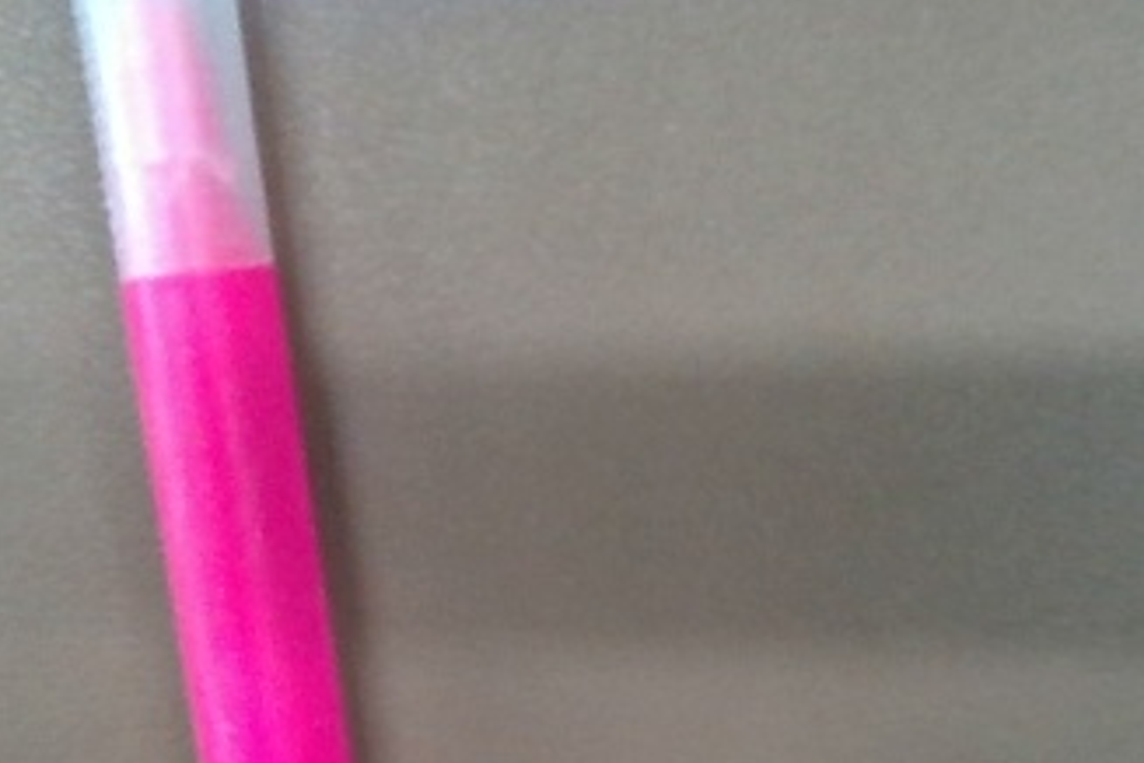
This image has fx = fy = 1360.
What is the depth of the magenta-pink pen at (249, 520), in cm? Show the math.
Physical span ≈ 1.5 cm
Edge pixels: (163, 534), (312, 510)
Apparent span = √((312 - 163)² + (534 - 510)²) = 151 px
Depth = focal length × physical span / apparent span = 1360 × 1.5 / 151 = 13.5 cm
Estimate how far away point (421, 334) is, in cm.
13.9
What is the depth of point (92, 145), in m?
0.137
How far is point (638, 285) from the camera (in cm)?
13.6
